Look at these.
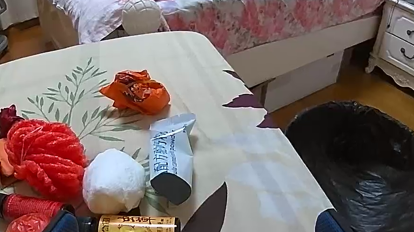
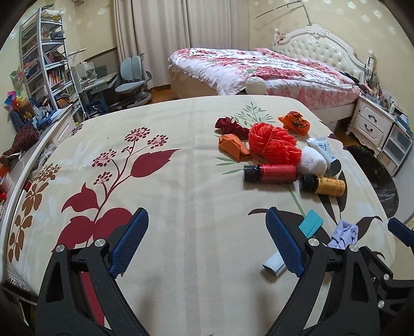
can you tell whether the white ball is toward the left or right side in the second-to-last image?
left
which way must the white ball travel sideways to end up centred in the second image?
left
